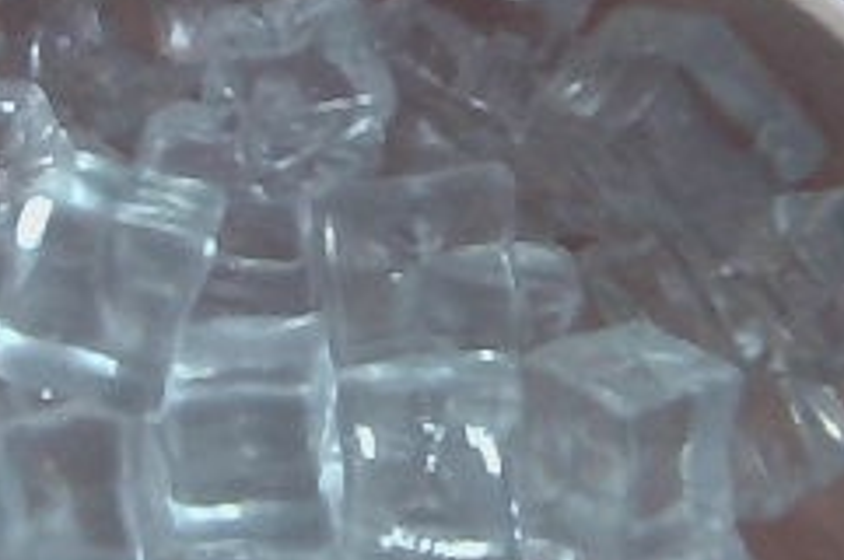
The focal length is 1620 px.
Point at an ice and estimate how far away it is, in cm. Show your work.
Location: (625, 456)
Edges: (632, 323), (632, 554)
Size in the image = 554 - 323 = 231 px
Real size: about 3.0 cm
Depth = focal length * real size / size in the image = 1620 * 3.0 / 231 = 21.0 cm
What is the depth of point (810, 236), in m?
0.194
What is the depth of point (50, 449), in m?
0.205
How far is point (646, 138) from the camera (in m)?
0.198
